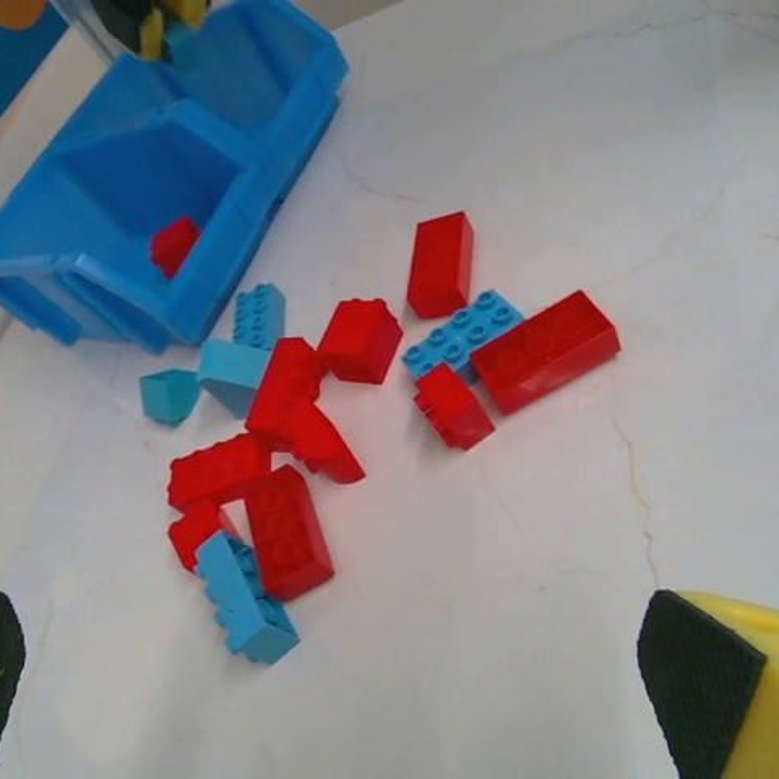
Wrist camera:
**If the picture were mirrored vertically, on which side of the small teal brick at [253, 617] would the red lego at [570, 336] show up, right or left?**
right

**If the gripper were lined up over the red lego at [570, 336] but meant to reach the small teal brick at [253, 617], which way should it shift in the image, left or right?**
left

